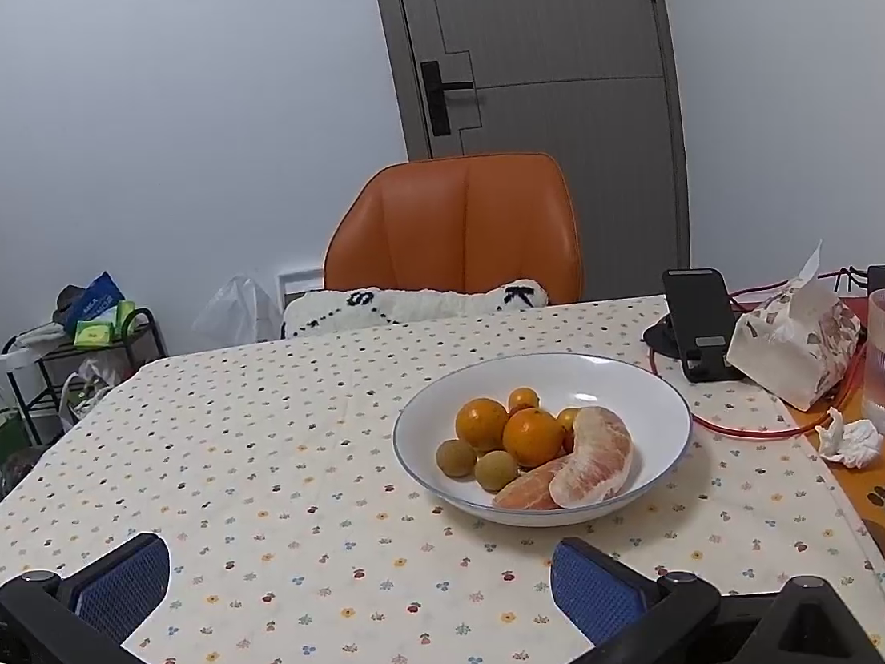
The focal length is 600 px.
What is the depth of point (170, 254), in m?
2.014
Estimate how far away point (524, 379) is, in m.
0.477
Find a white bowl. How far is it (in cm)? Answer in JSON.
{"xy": [649, 404], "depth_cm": 39.8}
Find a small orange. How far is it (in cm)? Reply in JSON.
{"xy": [533, 433], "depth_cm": 38.8}
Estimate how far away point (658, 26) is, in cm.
141.6
